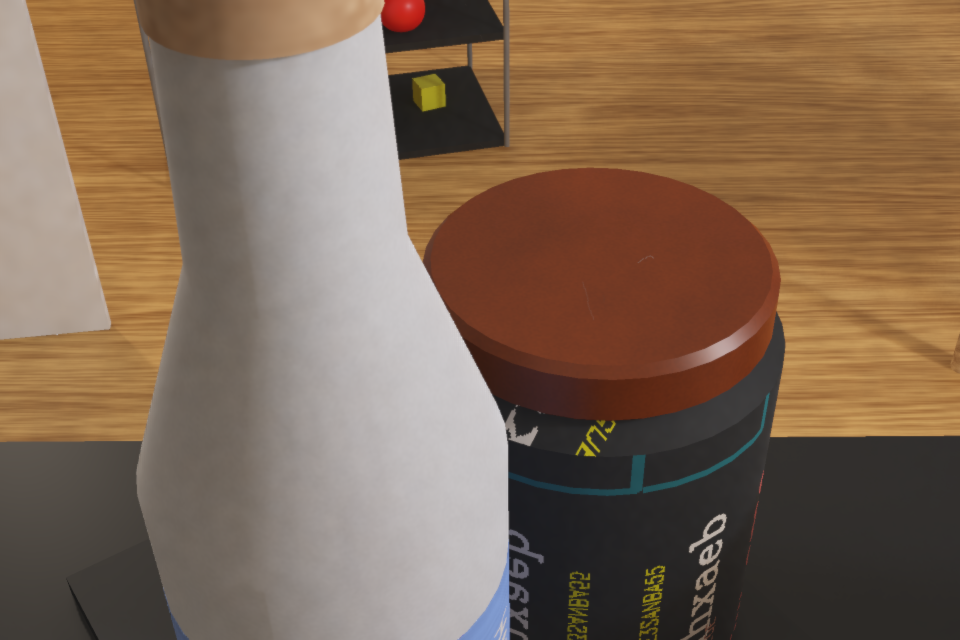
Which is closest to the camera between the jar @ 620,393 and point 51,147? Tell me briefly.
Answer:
Going with the jar @ 620,393.
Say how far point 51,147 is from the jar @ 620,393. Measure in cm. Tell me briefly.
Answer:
It comes to 129.1 cm.
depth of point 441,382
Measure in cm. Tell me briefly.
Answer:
Approximately 17.5 cm.
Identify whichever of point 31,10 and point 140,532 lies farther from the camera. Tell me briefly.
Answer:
It would be point 31,10.
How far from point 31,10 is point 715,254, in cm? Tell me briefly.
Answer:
Close to 239.0 cm.
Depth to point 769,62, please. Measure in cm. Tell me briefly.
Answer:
Somewhere near 214.4 cm.
